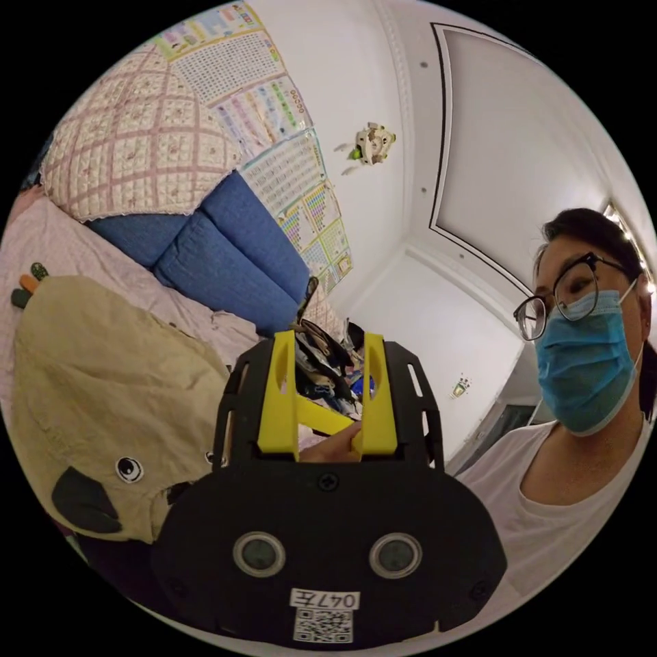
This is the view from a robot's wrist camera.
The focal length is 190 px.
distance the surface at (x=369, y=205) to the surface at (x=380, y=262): 1.35 meters
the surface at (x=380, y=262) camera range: 3.36 meters
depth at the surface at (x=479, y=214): 1.89 meters
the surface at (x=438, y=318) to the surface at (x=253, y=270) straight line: 3.11 meters
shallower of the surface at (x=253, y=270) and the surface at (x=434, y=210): the surface at (x=253, y=270)
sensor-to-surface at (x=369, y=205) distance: 2.12 meters
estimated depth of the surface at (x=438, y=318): 3.11 meters
